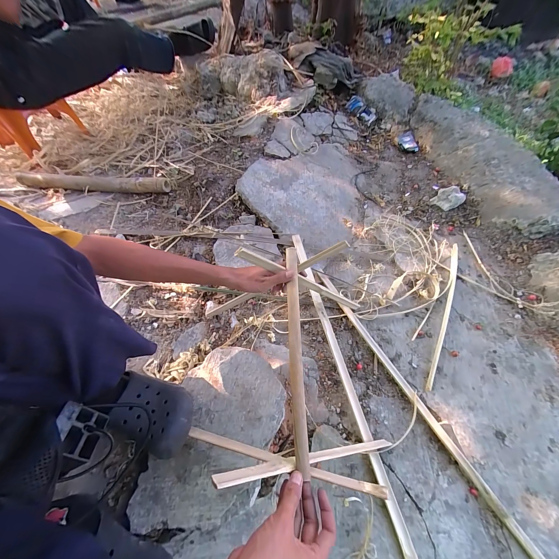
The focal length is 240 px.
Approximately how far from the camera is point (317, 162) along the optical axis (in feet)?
3.33

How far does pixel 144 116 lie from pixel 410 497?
178.7 cm

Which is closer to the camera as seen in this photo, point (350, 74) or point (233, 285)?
point (233, 285)

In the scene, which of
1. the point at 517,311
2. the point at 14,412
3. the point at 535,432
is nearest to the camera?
the point at 14,412

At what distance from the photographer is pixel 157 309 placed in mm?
697

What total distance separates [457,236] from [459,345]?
0.43 meters

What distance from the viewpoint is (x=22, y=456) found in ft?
0.82

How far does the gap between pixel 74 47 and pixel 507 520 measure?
2073 millimetres

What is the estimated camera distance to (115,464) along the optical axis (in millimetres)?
525

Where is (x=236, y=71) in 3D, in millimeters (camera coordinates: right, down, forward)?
(-221, -1067, 1249)

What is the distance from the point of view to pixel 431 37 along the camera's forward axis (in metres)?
1.60

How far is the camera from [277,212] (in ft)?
2.76

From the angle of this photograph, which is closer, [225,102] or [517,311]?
[517,311]

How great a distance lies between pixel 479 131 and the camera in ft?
3.40

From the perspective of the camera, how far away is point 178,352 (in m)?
0.62

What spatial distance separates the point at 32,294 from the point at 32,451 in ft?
0.58

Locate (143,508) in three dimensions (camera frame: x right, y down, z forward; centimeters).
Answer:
(-25.5, 43.0, 45.6)

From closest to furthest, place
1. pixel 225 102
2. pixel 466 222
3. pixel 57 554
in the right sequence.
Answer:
pixel 57 554 → pixel 466 222 → pixel 225 102

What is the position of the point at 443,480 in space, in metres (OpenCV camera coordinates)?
(0.356, 0.437, 0.530)

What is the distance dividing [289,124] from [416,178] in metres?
0.60

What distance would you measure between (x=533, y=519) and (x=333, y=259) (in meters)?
0.73

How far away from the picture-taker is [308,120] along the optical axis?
1.13 m
